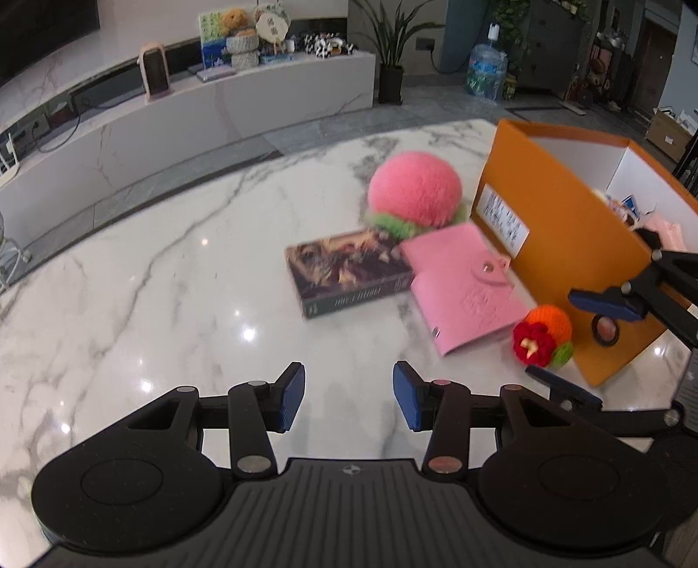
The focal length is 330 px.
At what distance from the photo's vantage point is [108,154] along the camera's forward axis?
3.025 feet

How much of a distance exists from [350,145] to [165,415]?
0.41 m

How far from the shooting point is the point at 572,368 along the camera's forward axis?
218 mm

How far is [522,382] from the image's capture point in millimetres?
212

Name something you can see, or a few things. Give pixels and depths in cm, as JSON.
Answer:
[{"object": "long stone bench", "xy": [196, 117], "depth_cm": 106.2}, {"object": "orange box", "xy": [562, 244], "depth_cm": 21.2}, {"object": "pink plush peach", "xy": [415, 189], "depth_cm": 25.1}, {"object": "marble table", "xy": [152, 284], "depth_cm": 25.8}, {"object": "dark book", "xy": [349, 272], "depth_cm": 23.9}, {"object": "pink snap wallet", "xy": [462, 288], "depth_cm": 23.7}]

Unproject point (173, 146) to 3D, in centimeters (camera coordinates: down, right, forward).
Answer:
(-59.3, -72.5, 109.0)

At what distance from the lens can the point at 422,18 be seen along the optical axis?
148.0cm

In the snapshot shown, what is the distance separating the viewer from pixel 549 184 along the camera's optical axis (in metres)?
0.21

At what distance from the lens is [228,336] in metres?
0.23

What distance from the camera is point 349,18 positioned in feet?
4.19

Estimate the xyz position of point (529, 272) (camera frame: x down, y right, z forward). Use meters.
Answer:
(-0.017, 0.159, 0.259)

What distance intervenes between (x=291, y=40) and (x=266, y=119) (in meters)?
0.41

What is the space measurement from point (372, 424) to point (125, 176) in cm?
137.6

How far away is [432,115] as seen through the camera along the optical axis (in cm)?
151.3

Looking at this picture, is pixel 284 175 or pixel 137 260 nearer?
pixel 137 260

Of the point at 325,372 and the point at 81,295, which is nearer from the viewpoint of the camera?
the point at 325,372

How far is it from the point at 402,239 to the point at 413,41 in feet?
6.81

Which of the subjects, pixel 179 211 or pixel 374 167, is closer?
pixel 179 211
